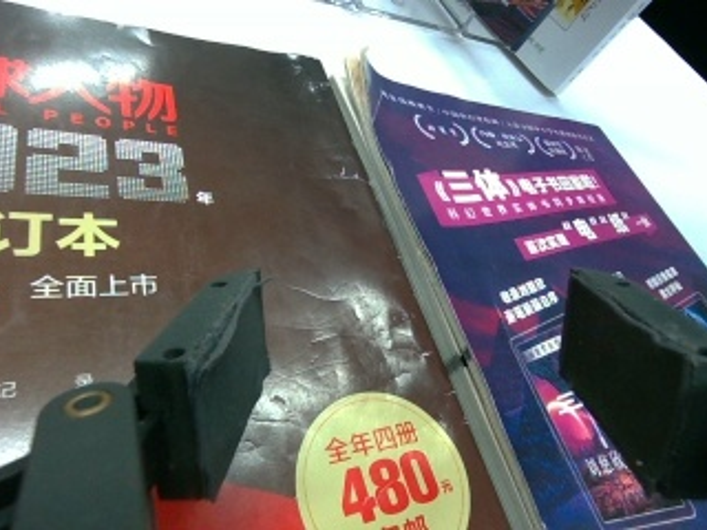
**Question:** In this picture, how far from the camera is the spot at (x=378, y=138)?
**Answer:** 18 cm

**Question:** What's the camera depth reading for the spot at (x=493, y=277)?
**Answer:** 16 cm

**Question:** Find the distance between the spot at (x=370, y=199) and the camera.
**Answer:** 17 cm

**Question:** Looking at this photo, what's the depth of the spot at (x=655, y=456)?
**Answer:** 7 cm

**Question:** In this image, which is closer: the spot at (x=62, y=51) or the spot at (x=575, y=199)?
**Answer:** the spot at (x=62, y=51)

